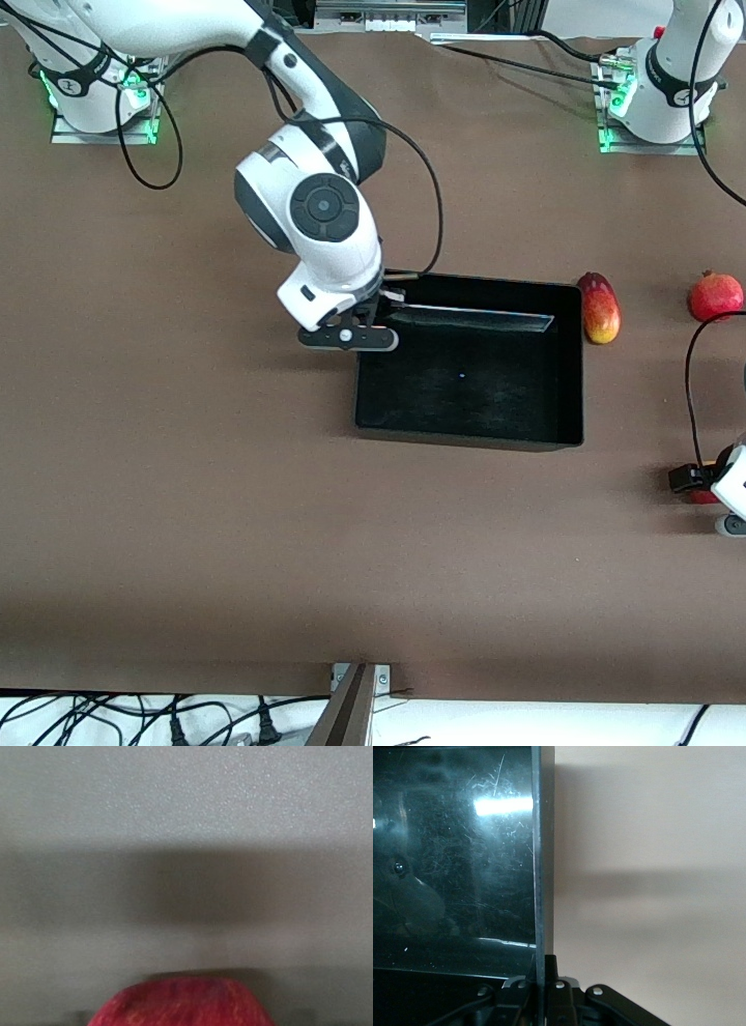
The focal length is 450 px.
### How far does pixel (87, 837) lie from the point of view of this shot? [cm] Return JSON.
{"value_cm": 16.2}

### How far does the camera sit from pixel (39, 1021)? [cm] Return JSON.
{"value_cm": 17.1}

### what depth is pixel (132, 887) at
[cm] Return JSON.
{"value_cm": 16.2}

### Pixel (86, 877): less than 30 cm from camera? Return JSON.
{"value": true}

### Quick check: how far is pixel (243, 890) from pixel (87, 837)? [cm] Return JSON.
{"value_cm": 5.9}

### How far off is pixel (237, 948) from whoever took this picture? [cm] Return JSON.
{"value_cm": 16.1}

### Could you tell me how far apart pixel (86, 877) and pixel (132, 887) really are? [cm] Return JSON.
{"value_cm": 1.7}

